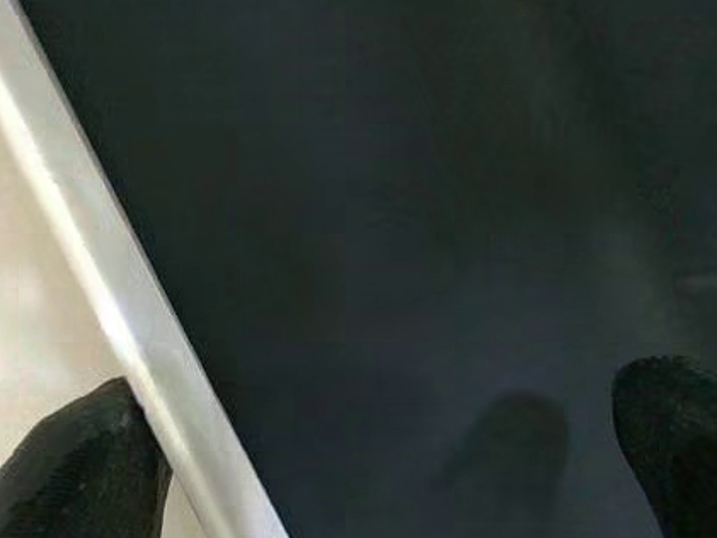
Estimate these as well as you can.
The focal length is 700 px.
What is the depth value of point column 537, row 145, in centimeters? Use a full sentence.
The depth at point column 537, row 145 is 11.9 cm.

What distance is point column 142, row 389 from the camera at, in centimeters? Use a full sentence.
Point column 142, row 389 is at a depth of 8.6 cm.

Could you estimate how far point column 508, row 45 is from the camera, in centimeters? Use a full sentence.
Point column 508, row 45 has a depth from the camera of 11.9 cm.

